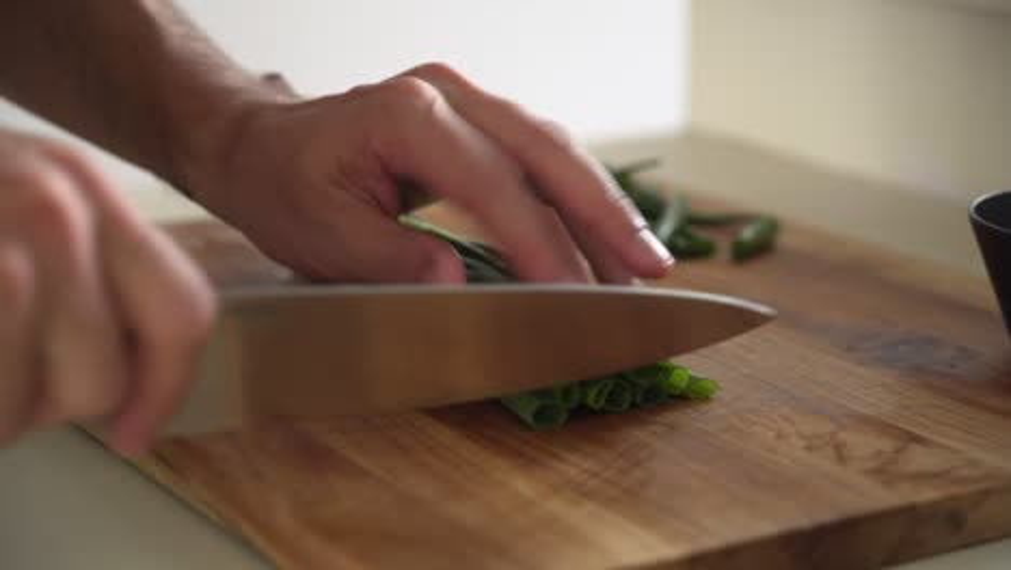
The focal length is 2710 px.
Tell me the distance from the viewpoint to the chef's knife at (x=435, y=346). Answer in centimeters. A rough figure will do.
About 95 cm from the camera.
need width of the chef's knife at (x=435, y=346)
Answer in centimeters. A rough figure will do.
Looks like 4 cm.
